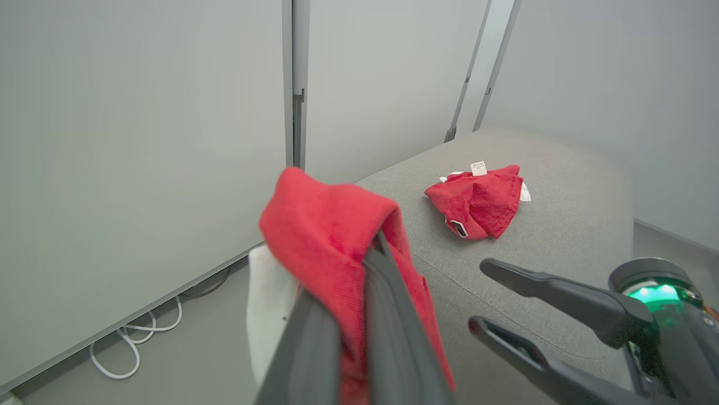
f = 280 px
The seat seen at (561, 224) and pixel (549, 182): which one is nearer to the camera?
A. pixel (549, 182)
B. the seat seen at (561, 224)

B

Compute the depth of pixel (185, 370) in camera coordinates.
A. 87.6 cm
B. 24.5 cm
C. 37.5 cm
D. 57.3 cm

D

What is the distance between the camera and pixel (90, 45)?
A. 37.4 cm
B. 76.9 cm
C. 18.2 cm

A

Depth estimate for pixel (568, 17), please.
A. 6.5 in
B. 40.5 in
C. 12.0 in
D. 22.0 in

B

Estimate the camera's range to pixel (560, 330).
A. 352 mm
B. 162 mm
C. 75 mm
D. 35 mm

A

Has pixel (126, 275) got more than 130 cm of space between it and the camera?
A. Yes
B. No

B

